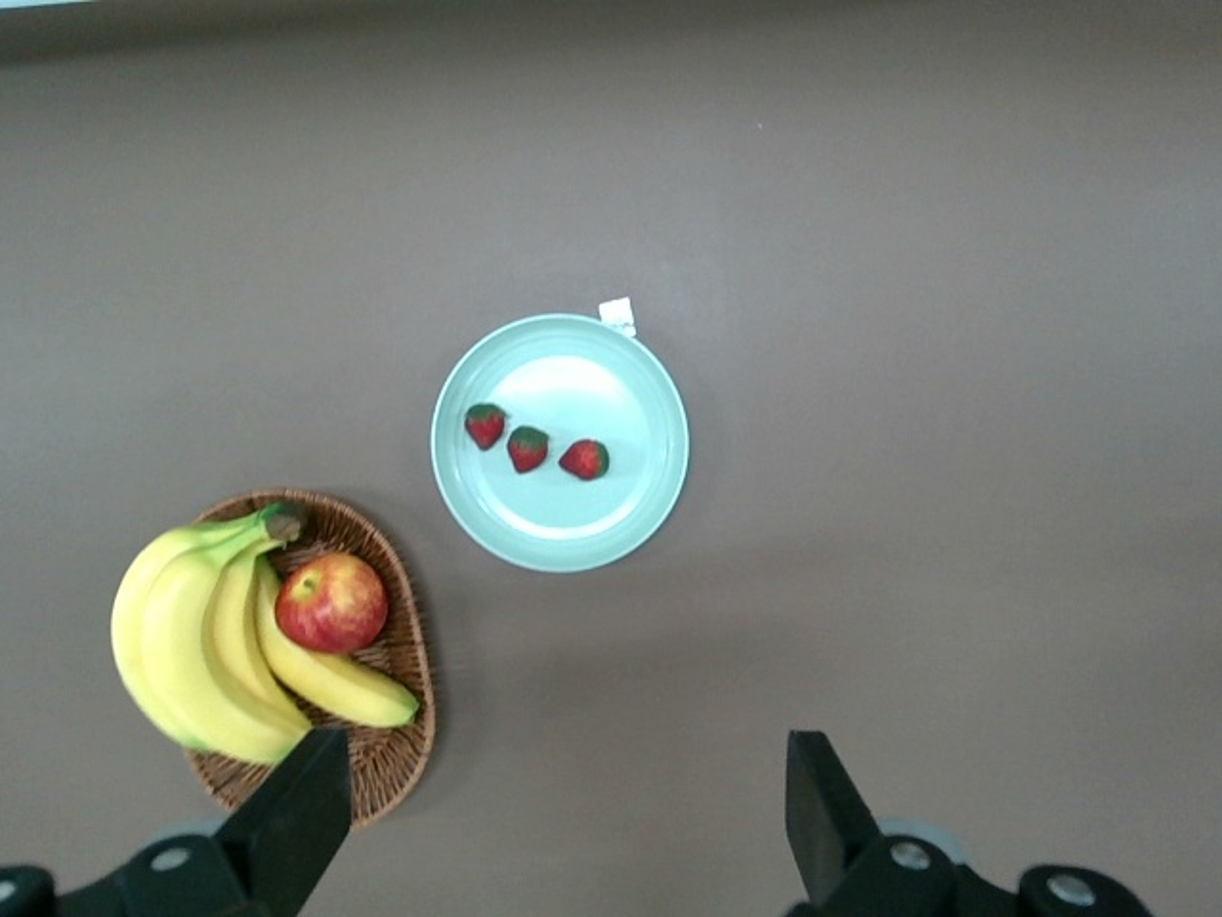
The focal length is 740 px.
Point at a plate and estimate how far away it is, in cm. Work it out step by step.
Pixel: (569, 377)
Edges: (432, 444), (688, 444)
Apparent span = 688 - 432 = 256 px
Physical span ≈ 19.8 cm
Depth = focal length * physical span / apparent span = 740 * 19.8 / 256 = 57.2 cm
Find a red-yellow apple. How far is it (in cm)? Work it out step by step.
Pixel: (333, 600)
Edges: (275, 602), (386, 602)
Apparent span = 386 - 275 = 111 px
Physical span ≈ 7.8 cm
Depth = focal length * physical span / apparent span = 740 * 7.8 / 111 = 52.0 cm
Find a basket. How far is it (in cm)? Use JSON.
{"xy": [388, 759], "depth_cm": 59.3}
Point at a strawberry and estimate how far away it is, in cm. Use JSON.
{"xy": [587, 459], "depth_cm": 56.4}
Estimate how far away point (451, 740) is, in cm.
60.9
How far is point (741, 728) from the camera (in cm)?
60.7
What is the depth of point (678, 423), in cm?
57.4
